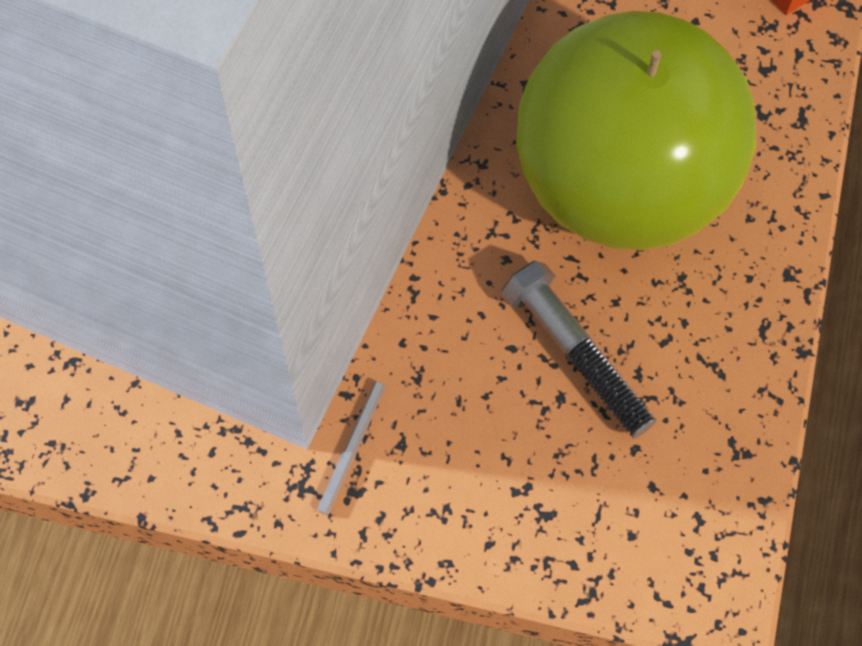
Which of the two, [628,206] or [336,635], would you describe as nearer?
[628,206]

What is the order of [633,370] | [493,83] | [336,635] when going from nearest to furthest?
[633,370], [493,83], [336,635]

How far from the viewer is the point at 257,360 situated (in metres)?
0.389

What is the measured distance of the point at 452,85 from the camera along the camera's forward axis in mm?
444

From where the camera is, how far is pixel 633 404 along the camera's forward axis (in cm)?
44.6

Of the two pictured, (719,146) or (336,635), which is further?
(336,635)

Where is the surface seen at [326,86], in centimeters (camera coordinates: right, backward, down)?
(-2.3, -31.5, -5.1)

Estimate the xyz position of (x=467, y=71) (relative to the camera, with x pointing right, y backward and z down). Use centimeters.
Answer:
(1.1, -45.8, -8.0)

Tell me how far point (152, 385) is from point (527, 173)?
0.446 feet

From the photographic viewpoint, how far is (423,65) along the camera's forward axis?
0.396 m

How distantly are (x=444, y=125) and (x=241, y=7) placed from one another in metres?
0.207

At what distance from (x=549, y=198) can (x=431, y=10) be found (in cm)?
8.7

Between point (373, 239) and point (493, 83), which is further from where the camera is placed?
point (493, 83)

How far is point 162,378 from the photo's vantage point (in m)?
0.448

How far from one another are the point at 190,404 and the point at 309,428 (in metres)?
0.042

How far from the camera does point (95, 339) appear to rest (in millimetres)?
441

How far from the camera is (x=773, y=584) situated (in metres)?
0.437

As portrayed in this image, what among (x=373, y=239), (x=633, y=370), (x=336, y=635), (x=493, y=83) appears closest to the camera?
(x=373, y=239)

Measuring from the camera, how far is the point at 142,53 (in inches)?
10.02

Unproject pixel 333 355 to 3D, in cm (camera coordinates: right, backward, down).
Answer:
(-2.9, -43.4, 1.0)

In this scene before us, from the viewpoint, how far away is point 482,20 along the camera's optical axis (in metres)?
0.449

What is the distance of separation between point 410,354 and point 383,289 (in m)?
0.023

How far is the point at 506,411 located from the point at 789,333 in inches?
3.76
